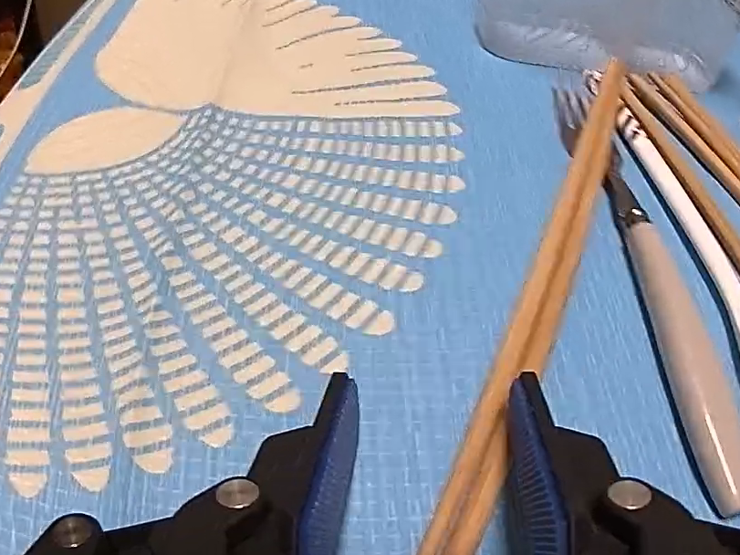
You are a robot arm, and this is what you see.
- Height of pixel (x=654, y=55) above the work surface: 20 millimeters
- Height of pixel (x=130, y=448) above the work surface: 0 millimeters
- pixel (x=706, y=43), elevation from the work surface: 34 millimeters
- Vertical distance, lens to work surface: 122 millimeters
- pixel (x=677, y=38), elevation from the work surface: 33 millimeters
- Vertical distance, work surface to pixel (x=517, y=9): 24 millimeters
